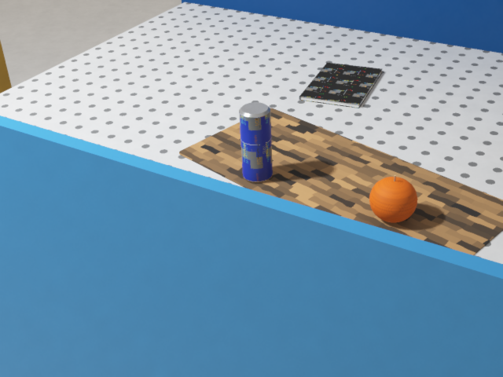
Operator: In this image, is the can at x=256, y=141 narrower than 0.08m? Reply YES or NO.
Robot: YES
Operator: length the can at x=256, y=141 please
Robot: Estimated 0.14m.
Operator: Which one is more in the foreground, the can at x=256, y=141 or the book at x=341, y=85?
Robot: The can is closer to the camera.
